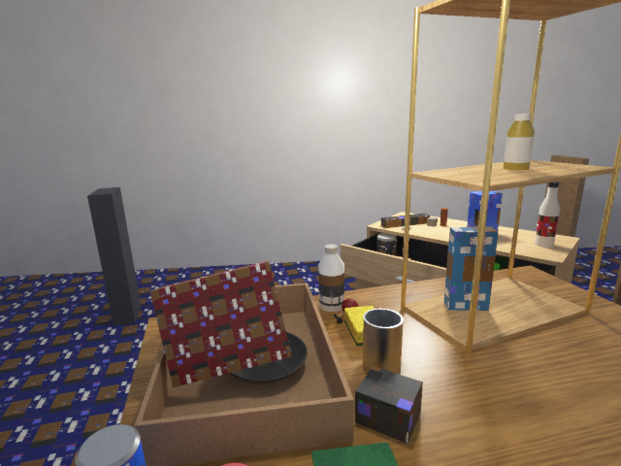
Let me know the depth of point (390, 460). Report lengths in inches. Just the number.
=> 19.8
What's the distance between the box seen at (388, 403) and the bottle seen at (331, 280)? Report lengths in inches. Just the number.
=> 15.1
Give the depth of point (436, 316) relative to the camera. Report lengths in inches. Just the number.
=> 34.9
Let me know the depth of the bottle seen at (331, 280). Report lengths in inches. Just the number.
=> 35.9
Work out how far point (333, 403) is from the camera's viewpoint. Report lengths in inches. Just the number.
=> 21.2
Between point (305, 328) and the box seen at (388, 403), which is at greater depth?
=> point (305, 328)
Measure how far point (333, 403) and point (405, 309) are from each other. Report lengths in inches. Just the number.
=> 17.7
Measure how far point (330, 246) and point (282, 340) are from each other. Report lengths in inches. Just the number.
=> 13.0
